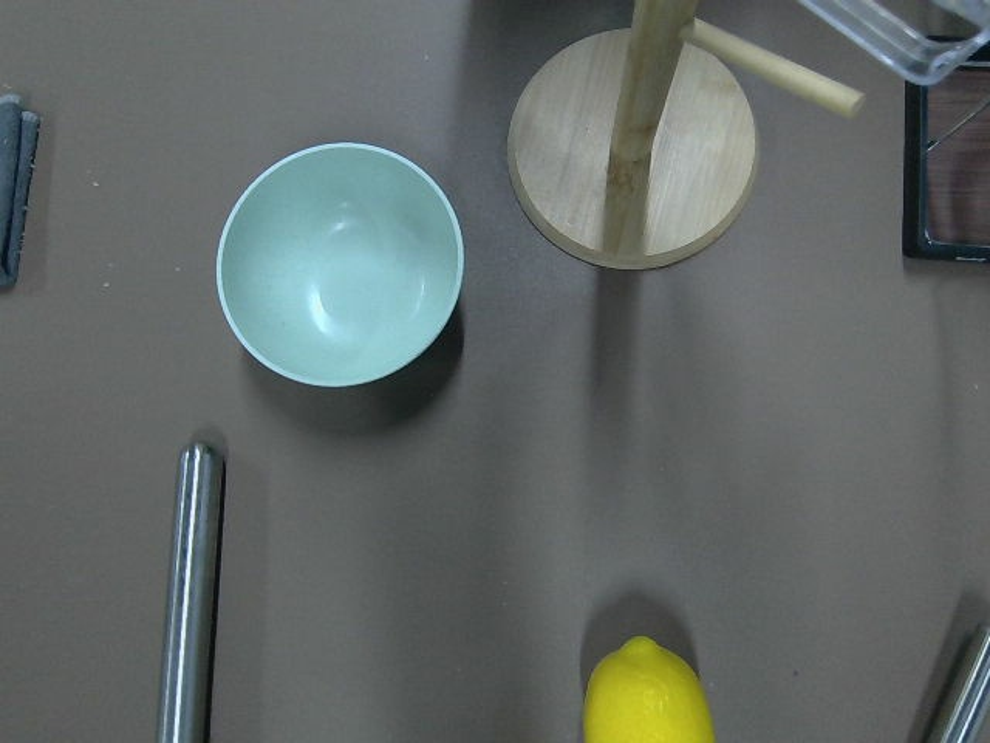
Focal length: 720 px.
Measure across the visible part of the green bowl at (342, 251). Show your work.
True span ≈ 13.2 cm
Edge pixels: (217, 265), (461, 265)
Apparent span = 461 − 217 = 244 px
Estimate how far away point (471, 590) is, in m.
0.408
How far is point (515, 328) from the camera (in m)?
0.427
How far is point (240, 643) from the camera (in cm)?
41.2
